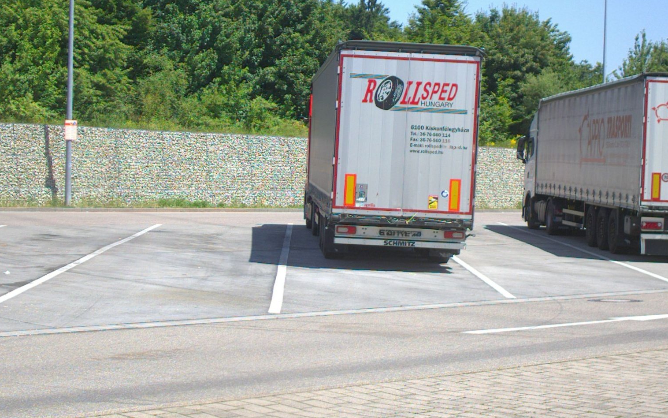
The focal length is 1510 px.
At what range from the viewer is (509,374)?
11.4 meters

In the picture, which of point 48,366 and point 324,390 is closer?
point 324,390

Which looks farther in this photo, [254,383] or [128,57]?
[128,57]

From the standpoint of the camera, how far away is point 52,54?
51001 millimetres

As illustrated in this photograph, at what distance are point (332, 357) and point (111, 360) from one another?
6.54ft

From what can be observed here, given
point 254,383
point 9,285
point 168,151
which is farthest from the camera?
point 168,151

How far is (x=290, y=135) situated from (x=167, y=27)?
19.7ft

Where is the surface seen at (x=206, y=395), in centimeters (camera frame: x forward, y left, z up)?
(1099, 93, -135)

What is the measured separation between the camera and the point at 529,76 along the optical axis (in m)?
72.0

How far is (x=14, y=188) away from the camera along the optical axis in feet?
153

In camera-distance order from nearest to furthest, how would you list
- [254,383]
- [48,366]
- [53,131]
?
[254,383], [48,366], [53,131]

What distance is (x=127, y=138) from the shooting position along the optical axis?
50329mm

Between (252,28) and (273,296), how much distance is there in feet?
124

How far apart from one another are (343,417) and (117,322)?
839 centimetres

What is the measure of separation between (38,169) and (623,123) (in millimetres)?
20202

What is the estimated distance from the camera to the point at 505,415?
378 inches

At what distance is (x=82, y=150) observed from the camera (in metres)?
47.7

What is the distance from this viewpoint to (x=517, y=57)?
7047cm

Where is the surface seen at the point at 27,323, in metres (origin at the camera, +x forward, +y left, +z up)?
(16.83, 3.43, -1.27)

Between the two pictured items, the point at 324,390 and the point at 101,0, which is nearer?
the point at 324,390

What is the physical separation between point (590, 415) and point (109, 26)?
150 ft

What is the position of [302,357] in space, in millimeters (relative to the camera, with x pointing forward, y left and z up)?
(13798, 289, -1349)

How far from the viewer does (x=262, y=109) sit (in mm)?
58350
